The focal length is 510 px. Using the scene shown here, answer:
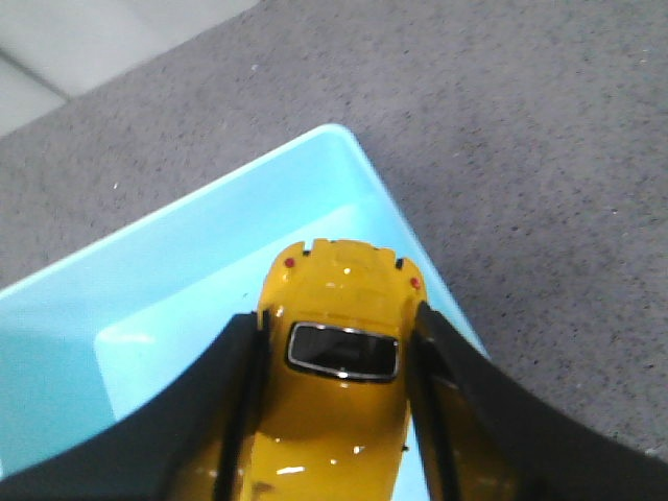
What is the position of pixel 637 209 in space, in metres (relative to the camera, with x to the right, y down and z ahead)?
(0.196, -0.012, 0.335)

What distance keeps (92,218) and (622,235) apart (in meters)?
0.38

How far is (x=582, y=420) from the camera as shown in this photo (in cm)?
30.5

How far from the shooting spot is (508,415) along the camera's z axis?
0.244 feet

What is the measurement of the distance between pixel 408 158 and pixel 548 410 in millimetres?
308

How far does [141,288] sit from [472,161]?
242 millimetres

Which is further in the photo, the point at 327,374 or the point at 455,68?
the point at 455,68

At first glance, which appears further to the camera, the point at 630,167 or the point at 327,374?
the point at 630,167

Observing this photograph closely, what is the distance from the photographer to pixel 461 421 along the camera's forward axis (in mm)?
83

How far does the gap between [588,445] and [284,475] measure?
66mm

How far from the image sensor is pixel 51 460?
0.206 feet

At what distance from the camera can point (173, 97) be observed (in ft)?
1.40

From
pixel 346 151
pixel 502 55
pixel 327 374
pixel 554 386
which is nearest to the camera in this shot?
pixel 327 374

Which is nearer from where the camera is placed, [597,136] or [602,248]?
[602,248]

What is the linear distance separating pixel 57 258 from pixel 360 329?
0.36m

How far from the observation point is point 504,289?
33.5cm

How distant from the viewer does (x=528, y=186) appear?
35.2 cm

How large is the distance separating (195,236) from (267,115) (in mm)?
139

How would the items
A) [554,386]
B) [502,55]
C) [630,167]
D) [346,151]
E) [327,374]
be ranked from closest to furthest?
[327,374] → [346,151] → [554,386] → [630,167] → [502,55]

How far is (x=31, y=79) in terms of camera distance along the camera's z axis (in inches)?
16.04

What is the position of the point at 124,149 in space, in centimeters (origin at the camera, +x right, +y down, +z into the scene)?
(-17.0, -6.3, 41.7)

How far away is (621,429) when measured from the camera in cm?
30.1

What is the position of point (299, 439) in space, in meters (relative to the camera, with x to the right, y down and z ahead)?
(-0.008, 0.045, 0.109)
